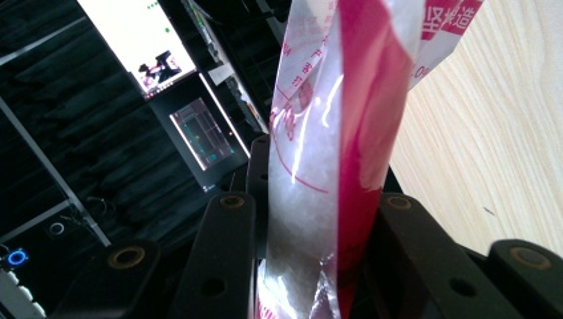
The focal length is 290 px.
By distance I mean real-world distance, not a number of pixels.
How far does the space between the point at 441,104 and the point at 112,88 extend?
10.823 ft

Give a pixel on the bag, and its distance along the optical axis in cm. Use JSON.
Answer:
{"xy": [332, 133], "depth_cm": 6.0}

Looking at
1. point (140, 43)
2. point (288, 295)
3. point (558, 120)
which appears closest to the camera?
point (288, 295)

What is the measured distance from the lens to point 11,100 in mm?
2824

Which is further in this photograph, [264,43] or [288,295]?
[264,43]

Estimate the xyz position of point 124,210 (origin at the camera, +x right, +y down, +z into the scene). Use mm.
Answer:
(-1696, 548, 3090)

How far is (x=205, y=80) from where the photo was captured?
2.255 m

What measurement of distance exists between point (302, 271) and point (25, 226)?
3.959 metres

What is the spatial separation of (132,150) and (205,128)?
45.13 inches

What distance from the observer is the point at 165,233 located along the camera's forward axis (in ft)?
10.273

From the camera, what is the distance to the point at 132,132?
2.987m

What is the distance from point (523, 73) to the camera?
0.230 meters

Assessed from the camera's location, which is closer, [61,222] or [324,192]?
[324,192]

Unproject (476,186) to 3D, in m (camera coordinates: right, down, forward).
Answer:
(0.249, 0.034, 0.367)

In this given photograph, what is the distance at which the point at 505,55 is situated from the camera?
23.5 cm

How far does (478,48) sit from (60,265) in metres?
3.972

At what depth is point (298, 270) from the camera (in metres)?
0.075

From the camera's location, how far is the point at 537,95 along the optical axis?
0.229 m
